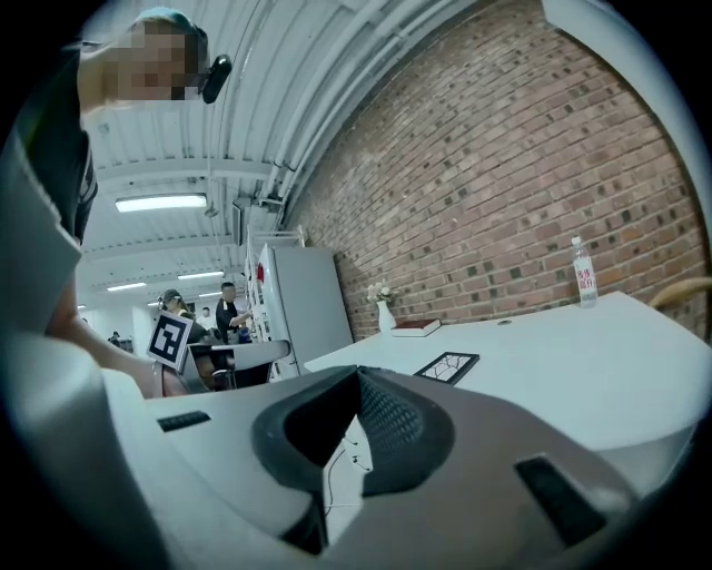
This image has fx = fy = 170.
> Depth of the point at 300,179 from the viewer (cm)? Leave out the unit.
200.5
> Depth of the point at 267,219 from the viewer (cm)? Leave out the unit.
243.5
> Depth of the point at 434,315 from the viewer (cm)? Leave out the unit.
84.8
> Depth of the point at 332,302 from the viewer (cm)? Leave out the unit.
132.7
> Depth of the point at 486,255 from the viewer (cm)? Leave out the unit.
61.9
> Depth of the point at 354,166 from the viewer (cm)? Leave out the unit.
119.1
